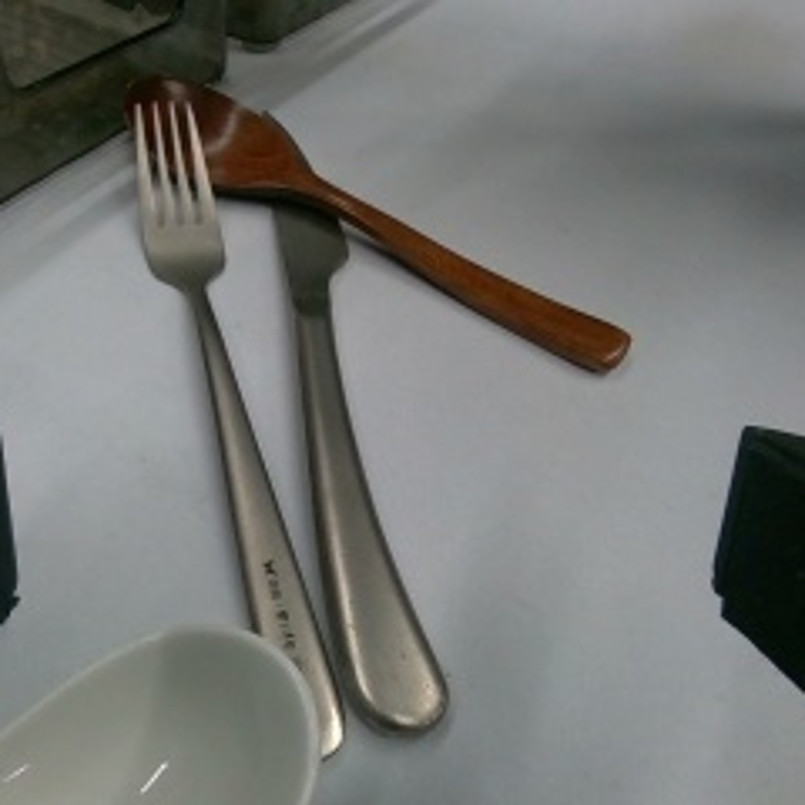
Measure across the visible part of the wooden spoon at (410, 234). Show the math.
Actual size ≈ 17.9 cm
Edge pixels: (129, 96), (629, 341)
Apparent size = √((629 - 129)² + (341 - 96)²) = 557 px
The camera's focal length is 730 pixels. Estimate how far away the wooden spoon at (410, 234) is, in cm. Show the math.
Distance from the camera = focal length · actual size / apparent size = 730 · 17.9 / 557 = 23.5 cm
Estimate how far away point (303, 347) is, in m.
0.19
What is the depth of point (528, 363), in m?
0.20
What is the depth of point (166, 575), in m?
0.15
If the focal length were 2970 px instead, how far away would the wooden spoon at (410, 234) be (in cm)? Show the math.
Distance from the camera = focal length · actual size / apparent size = 2970 · 17.9 / 557 = 95.4 cm
